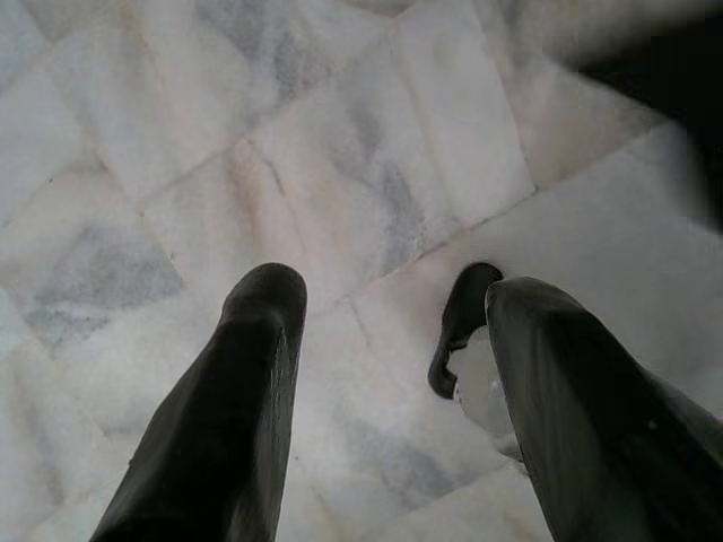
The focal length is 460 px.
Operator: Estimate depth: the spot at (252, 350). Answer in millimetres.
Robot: 68 mm
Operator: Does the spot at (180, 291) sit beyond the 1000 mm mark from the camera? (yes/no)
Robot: No
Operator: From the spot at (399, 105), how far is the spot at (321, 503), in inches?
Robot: 23.4 in
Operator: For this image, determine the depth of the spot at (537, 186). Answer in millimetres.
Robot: 631 mm
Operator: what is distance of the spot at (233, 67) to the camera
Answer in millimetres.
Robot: 653 mm
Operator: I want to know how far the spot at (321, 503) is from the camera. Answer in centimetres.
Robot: 69.0 cm
